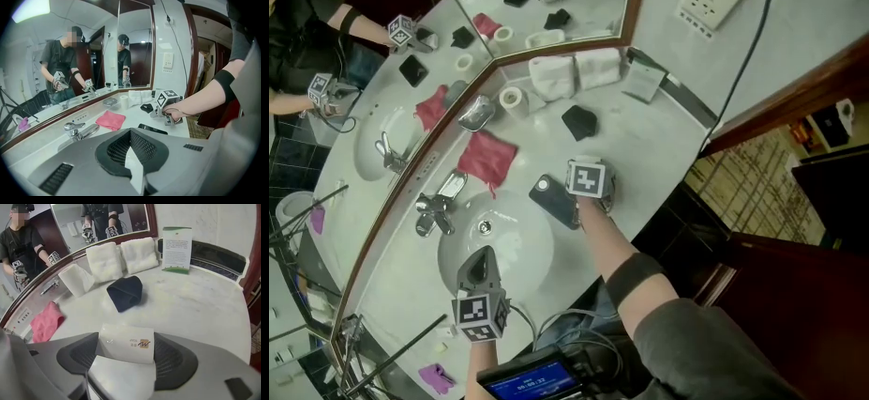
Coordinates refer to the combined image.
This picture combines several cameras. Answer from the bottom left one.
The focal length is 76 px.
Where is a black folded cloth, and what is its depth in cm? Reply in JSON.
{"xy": [126, 291], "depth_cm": 16.4}
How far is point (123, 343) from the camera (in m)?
0.084
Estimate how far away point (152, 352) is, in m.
0.077
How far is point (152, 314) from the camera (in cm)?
14.8
